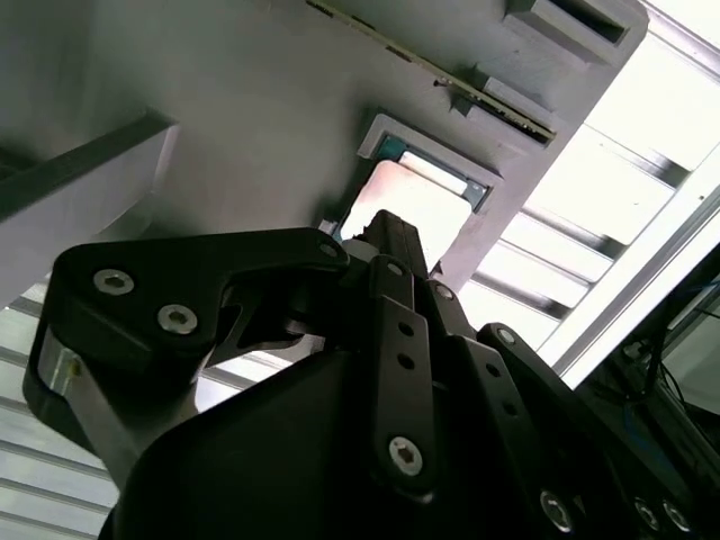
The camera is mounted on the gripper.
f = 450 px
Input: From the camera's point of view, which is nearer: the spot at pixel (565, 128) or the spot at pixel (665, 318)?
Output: the spot at pixel (565, 128)
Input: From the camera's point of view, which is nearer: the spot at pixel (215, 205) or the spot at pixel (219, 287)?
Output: the spot at pixel (219, 287)
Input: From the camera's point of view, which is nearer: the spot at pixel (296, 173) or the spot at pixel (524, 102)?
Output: the spot at pixel (524, 102)
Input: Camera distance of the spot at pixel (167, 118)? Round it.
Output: 7 inches
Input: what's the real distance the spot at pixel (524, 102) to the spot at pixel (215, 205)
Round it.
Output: 5 inches
